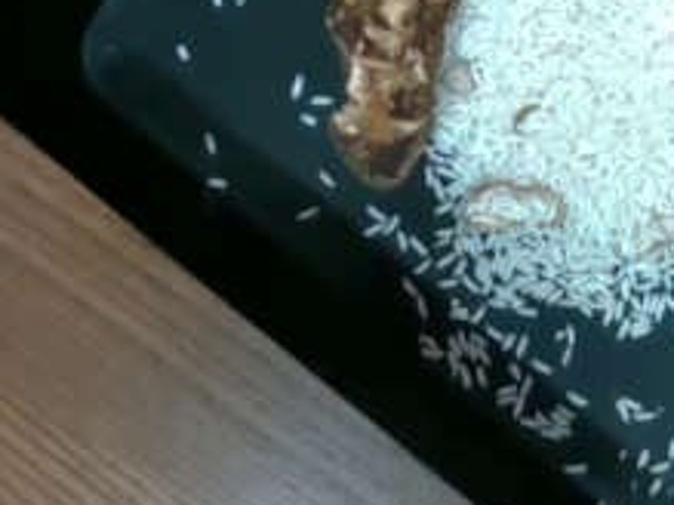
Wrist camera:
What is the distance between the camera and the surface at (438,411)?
28.7 cm

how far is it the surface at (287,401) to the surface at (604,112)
13.0 cm

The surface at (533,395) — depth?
28.6 cm

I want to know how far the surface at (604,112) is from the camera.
26.8 cm

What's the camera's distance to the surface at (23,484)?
34.5 cm

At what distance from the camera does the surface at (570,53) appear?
26.9 cm

